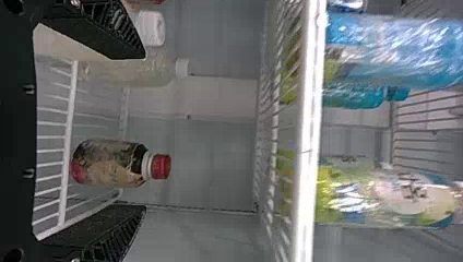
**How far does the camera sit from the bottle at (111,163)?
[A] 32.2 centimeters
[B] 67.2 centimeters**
[A] 32.2 centimeters

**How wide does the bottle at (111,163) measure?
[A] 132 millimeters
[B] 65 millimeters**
[B] 65 millimeters

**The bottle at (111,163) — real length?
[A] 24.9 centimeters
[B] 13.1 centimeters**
[B] 13.1 centimeters

